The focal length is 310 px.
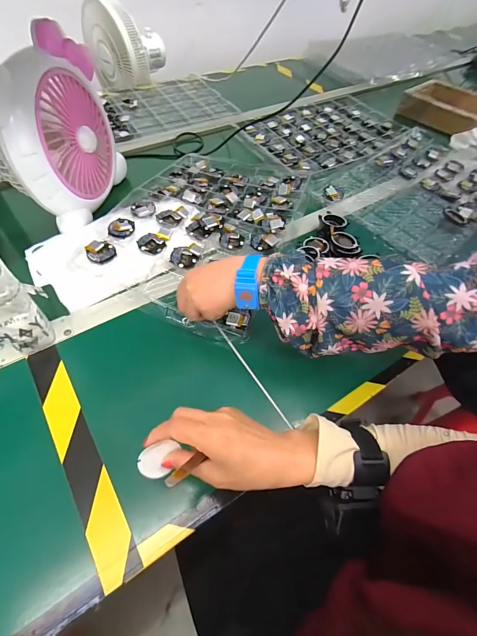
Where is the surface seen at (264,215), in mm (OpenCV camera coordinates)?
(48, -189, 567)

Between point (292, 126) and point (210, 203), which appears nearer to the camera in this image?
point (210, 203)

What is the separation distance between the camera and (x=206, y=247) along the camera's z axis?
1.711ft

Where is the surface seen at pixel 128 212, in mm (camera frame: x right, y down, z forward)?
(-196, -187, 546)

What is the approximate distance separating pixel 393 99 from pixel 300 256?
1.115 m

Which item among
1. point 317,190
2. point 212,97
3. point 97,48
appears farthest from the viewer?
point 97,48

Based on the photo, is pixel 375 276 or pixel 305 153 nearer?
pixel 375 276

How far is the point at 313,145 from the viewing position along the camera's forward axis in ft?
2.562

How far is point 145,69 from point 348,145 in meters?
0.707

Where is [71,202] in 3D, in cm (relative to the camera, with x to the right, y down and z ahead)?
(-27.7, -19.0, 51.0)

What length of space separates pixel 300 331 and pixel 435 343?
0.454 feet

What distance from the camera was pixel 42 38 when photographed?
444 millimetres

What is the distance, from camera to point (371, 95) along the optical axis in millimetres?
1113

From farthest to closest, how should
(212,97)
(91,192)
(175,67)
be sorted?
(175,67)
(212,97)
(91,192)

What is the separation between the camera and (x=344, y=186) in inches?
26.95

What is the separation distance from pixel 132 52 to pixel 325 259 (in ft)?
3.438

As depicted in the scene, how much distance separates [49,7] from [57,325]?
1413 millimetres

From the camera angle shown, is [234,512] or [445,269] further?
[234,512]

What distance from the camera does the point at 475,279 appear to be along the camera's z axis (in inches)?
11.39

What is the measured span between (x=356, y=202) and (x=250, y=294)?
44.7 centimetres

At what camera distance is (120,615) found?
2.637ft

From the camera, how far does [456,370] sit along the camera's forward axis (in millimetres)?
687

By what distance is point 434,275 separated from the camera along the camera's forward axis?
0.299 meters
